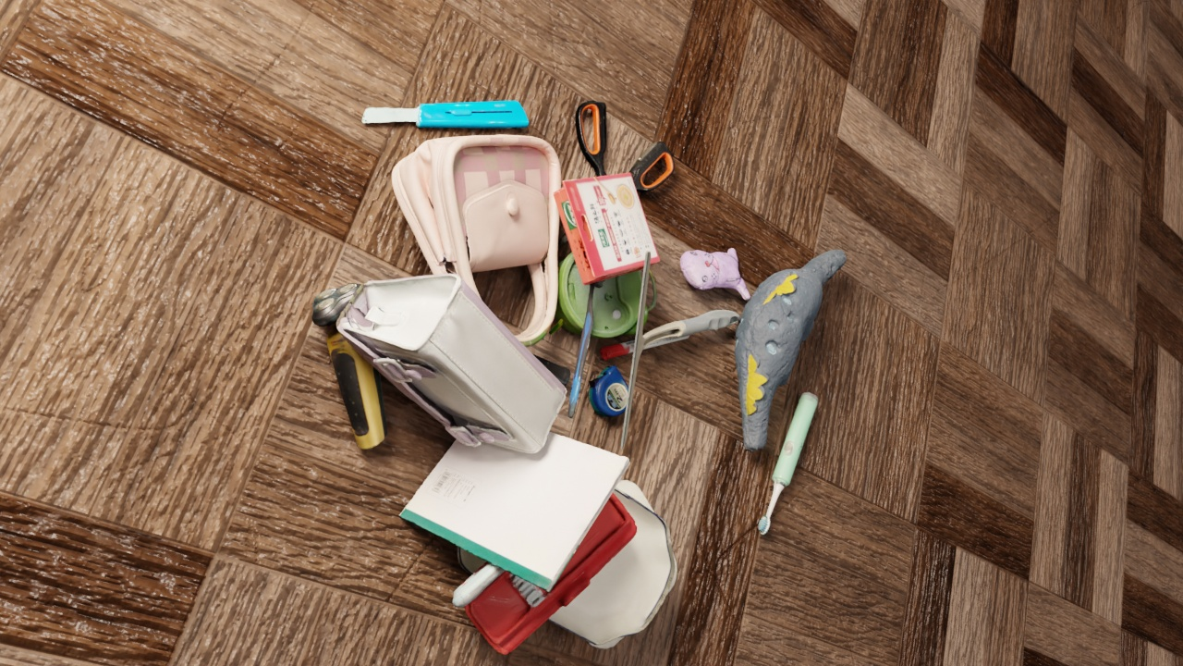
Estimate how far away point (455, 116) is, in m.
0.974
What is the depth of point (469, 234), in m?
0.881
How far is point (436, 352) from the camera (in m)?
0.792
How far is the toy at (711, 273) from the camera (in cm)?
116.5
